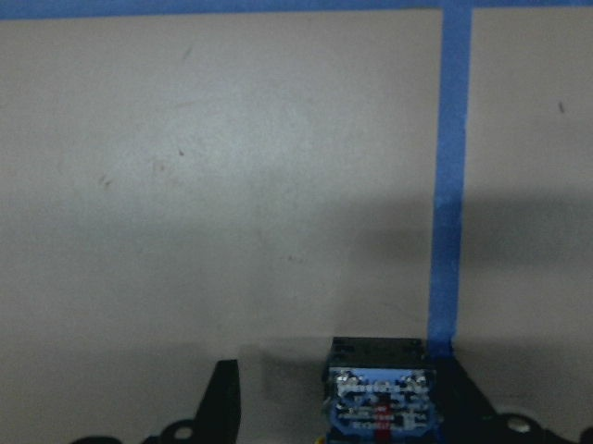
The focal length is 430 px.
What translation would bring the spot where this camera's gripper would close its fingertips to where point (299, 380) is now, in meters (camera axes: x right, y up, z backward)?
(-0.012, -0.003, -0.005)

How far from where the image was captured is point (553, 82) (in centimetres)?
14.8

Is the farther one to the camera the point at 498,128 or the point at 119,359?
the point at 119,359

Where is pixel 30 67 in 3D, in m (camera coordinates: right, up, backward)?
(-0.106, 0.062, -0.169)

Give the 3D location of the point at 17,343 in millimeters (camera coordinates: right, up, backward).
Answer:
(-117, -50, -178)

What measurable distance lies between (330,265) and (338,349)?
0.03 m

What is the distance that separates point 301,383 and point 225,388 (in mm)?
42

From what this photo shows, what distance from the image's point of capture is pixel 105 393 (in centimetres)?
17.5

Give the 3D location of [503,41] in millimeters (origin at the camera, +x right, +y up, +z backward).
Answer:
(71, 63, -149)

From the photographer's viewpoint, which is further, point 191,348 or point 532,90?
point 191,348

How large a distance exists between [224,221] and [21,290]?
0.09 meters

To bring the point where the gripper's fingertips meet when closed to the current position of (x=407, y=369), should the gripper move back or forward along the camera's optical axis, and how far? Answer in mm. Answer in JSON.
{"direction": "back", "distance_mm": 30}

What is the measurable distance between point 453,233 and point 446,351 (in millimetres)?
43

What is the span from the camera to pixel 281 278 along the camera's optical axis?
163mm

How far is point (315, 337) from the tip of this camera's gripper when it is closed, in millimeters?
16

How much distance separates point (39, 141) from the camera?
171 millimetres

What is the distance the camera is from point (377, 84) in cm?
15.4

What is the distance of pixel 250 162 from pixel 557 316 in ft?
0.41

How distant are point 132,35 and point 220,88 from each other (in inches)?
1.59

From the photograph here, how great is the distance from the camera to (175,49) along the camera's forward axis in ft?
0.53

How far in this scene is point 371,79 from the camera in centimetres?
15.4

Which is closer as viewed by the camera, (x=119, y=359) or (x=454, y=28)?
(x=454, y=28)

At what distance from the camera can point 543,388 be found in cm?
15.5

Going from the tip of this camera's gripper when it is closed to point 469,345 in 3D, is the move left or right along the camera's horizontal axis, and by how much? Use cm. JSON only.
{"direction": "right", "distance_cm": 5.0}

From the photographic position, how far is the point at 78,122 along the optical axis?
0.552ft
